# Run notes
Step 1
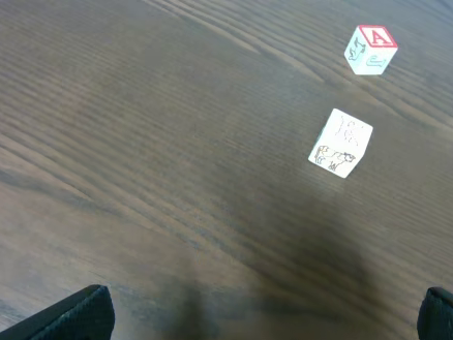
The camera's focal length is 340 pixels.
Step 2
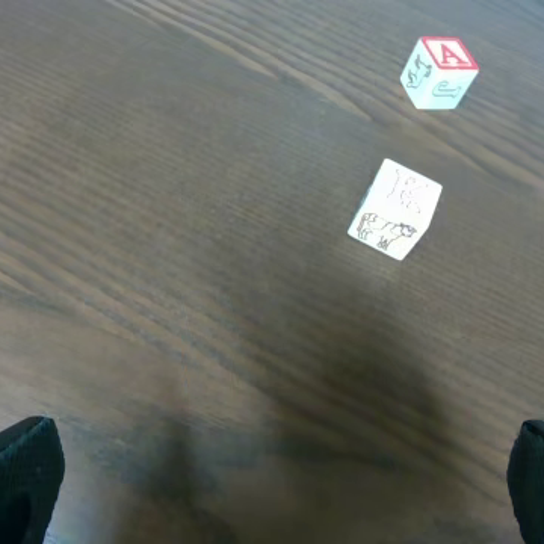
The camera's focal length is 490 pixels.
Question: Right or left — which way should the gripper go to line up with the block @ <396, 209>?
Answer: right

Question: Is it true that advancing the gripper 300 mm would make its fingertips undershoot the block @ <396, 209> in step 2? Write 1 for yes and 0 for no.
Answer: 0

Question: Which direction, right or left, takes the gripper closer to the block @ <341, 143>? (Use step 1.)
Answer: right

